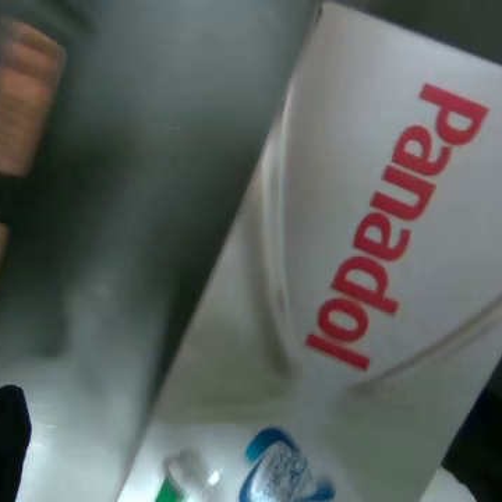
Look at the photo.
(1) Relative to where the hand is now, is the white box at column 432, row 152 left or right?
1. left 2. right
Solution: 2
